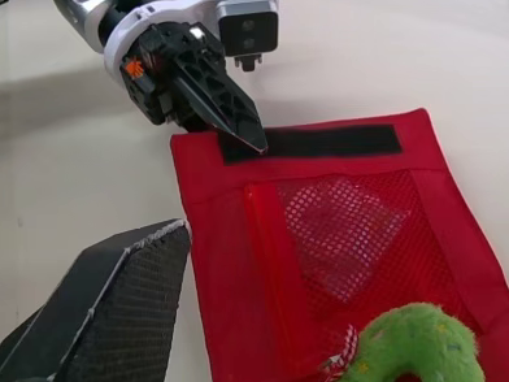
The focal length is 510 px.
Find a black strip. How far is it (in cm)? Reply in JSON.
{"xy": [353, 142], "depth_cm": 36.1}
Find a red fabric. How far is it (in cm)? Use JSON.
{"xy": [310, 246], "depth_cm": 29.5}
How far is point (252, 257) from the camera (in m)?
0.285
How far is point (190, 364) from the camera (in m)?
0.254
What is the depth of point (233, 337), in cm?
25.9
